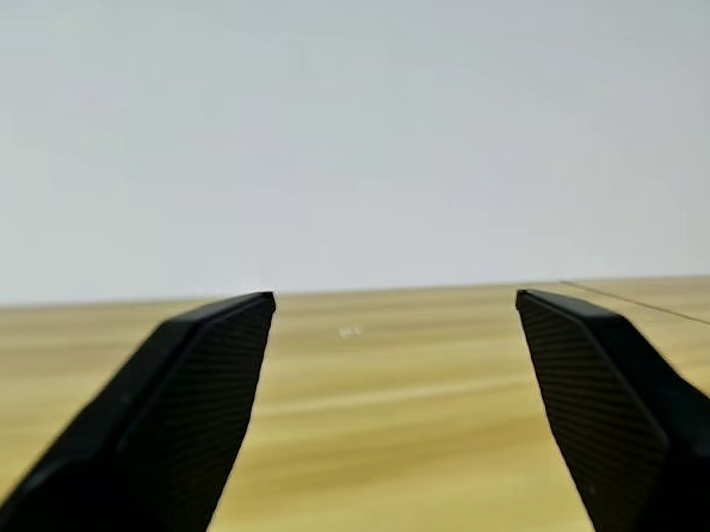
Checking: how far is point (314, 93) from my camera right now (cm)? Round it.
57
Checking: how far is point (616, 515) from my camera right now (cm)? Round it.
6
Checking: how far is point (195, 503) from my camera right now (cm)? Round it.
6
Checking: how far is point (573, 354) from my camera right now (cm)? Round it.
7
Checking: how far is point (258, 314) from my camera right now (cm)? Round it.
9
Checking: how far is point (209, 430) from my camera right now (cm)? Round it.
7
